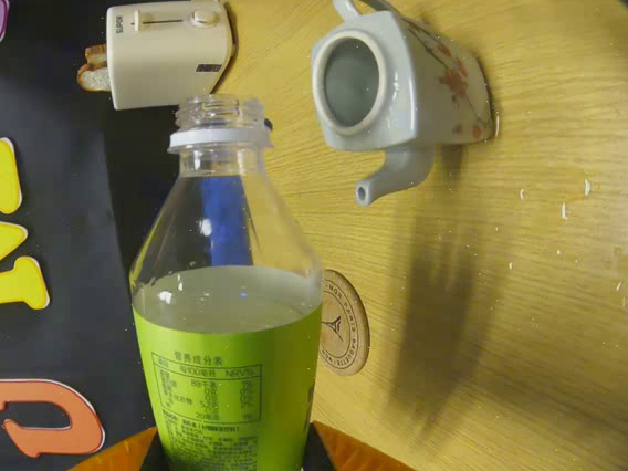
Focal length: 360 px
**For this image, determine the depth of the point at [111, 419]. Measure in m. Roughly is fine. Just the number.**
0.52

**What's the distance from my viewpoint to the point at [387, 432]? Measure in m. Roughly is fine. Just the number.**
0.28

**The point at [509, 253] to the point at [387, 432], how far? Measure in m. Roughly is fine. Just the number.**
0.22

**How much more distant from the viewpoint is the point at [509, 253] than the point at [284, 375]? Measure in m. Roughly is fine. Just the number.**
0.09

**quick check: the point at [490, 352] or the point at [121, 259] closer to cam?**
point at [490, 352]

